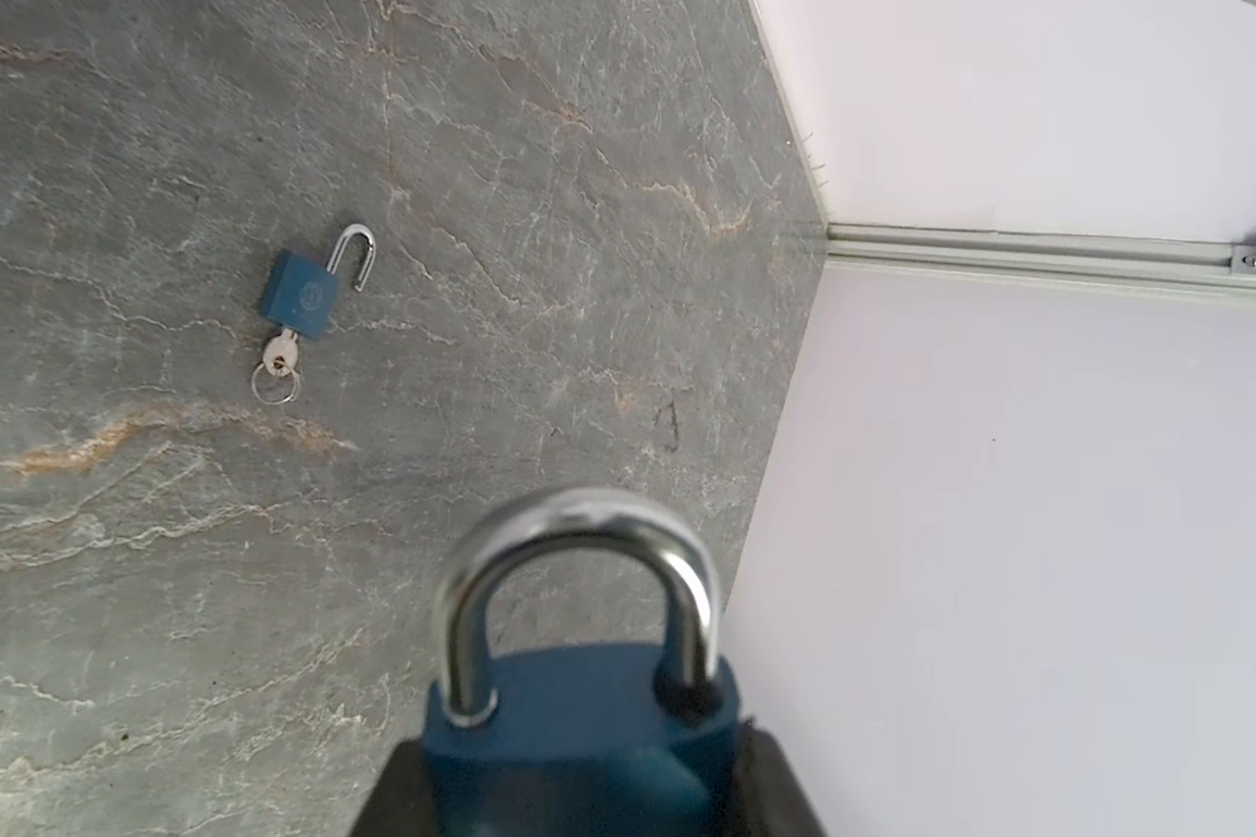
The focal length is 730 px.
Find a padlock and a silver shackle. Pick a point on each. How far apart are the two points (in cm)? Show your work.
Padlock: at (579, 745), depth ~ 8.1 cm
Silver shackle: at (564, 519), depth ~ 8.3 cm
Gap across the image ~ 2.3 cm
Depth gap = 8.3 - 8.1 = 0.2 cm
Distance = sqrt(gap across the image**2 + depth gap**2) = sqrt(2.3**2 + 0.2**2) = 2.3 cm
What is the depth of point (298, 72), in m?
0.269
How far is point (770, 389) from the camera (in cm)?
72.9
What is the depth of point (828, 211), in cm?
82.0
